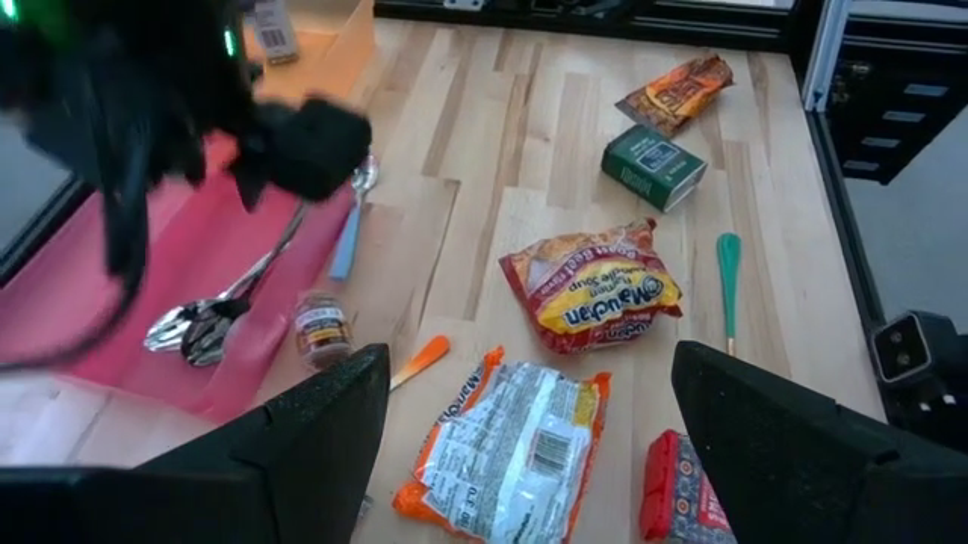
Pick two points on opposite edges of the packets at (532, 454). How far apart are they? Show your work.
Actual span ≈ 10.4 cm
Opposite edges: (435, 426), (589, 471)
Apparent span = √((589 − 435)² + (471 − 426)²) = 160 px
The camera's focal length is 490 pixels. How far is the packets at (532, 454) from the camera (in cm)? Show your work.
Depth = focal length × actual span / apparent span = 490 × 10.4 / 160 = 31.9 cm
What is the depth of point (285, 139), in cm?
27.4
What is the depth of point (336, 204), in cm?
44.0
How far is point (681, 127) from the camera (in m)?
0.54
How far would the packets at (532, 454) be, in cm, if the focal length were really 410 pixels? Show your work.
Depth = focal length × actual span / apparent span = 410 × 10.4 / 160 = 26.6 cm
